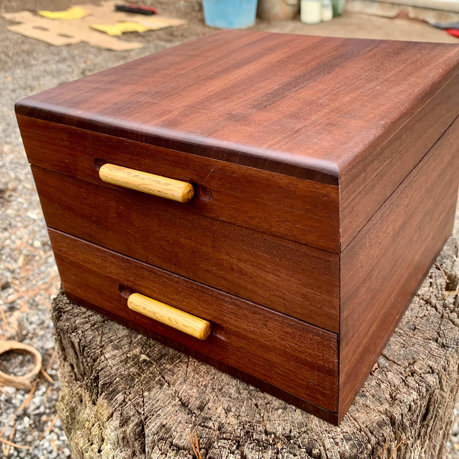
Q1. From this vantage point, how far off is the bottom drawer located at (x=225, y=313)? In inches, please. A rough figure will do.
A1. 22 in

